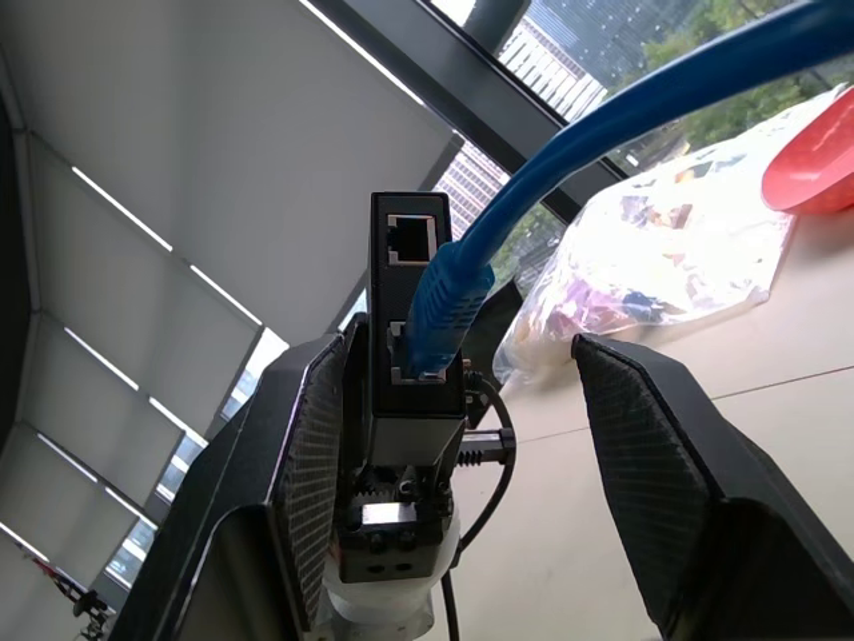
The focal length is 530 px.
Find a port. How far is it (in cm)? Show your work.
Position in the image: (410, 239)
Edges: (412, 215), (412, 265)
Size in the image = 265 − 215 = 50 px
Physical size ≈ 1.2 cm
Distance = focal length × physical size ÷ size in the image = 530 × 1.2 ÷ 50 = 12.7 cm
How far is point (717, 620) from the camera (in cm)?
6.4
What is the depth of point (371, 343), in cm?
11.6
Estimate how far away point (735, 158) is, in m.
0.514
